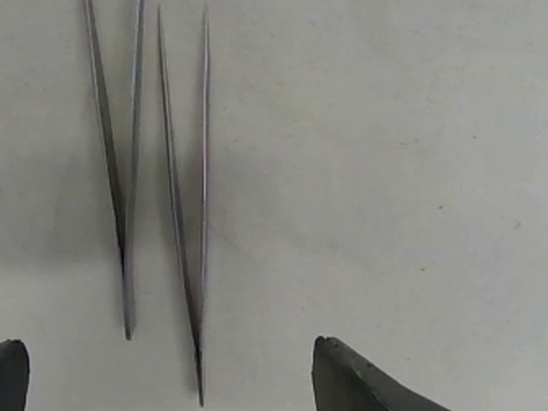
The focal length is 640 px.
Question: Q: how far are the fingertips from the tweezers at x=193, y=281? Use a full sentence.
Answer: Measured from the fingertips, the tweezers at x=193, y=281 is 63 mm away.

